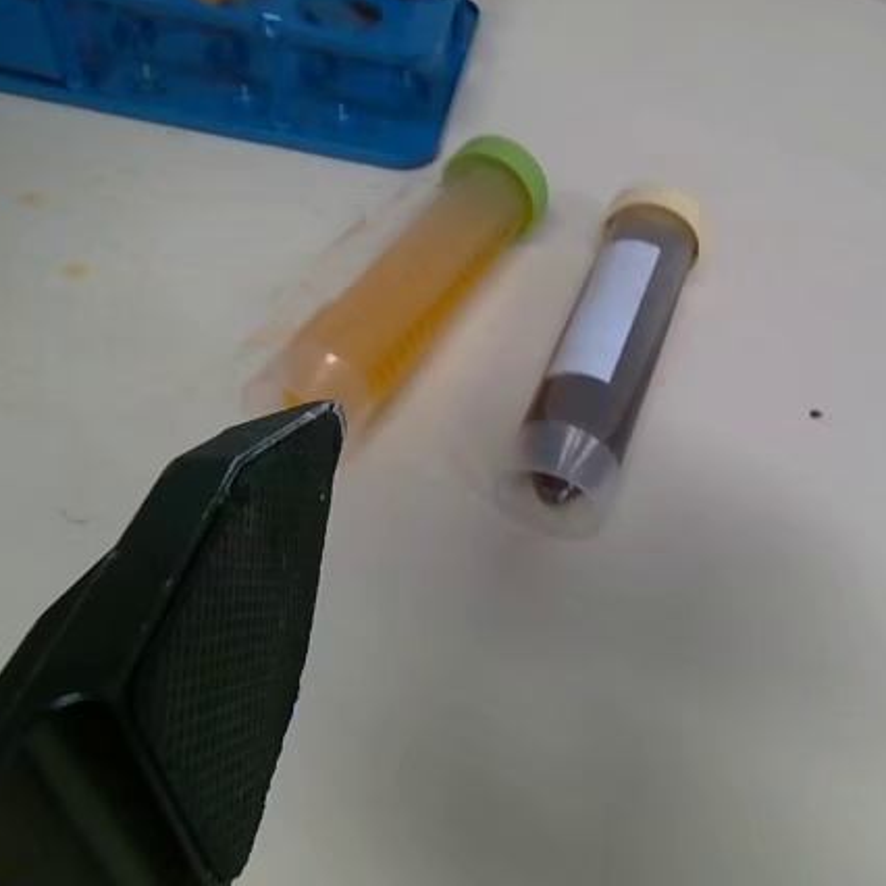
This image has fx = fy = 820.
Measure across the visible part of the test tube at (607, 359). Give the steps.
Actual size ~ 2.8 cm
Endpoints: (558, 342), (652, 375)
Size in the image = sqrt((652 - 558)**2 + (375 - 342)**2) = 100 px
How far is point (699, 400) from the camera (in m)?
0.245
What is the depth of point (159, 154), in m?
0.285
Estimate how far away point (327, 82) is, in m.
0.295
